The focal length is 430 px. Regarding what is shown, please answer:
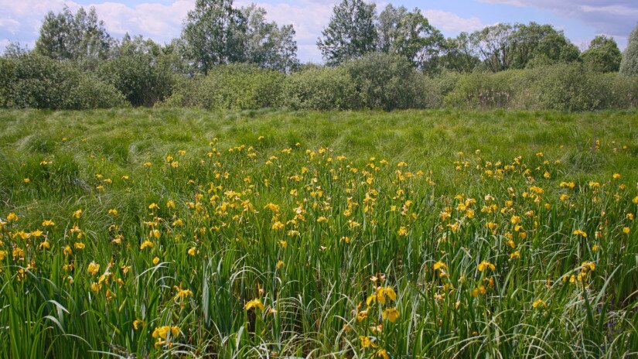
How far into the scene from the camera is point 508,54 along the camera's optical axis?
47250 millimetres

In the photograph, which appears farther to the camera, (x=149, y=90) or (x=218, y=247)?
(x=149, y=90)

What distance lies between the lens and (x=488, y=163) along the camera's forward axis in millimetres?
4746

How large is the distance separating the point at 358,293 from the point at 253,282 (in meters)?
0.69

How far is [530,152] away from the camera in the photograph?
6477mm

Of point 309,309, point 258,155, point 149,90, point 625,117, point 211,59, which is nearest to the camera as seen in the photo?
point 309,309

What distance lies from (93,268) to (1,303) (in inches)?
21.5

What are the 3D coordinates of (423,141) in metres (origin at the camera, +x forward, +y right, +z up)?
(7.80, 1.90, 0.70)

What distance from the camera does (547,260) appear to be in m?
2.88

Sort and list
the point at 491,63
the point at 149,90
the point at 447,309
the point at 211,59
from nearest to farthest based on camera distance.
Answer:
the point at 447,309 → the point at 149,90 → the point at 211,59 → the point at 491,63

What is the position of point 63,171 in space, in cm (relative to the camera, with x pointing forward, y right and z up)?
(481, -286, 9)

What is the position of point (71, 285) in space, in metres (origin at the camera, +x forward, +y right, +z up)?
(1.94, -1.12, -0.48)

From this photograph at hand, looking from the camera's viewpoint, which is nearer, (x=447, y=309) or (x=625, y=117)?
(x=447, y=309)

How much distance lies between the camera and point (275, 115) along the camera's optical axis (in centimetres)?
1223

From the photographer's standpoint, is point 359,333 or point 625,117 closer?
point 359,333

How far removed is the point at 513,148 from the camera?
7066mm

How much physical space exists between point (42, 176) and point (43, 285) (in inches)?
133

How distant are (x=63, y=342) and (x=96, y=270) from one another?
0.30 m

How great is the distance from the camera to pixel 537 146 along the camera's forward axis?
725 centimetres

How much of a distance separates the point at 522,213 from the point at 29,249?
10.9ft

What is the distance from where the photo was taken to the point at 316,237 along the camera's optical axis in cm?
263

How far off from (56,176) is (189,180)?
1.50 metres

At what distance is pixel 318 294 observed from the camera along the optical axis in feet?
7.42
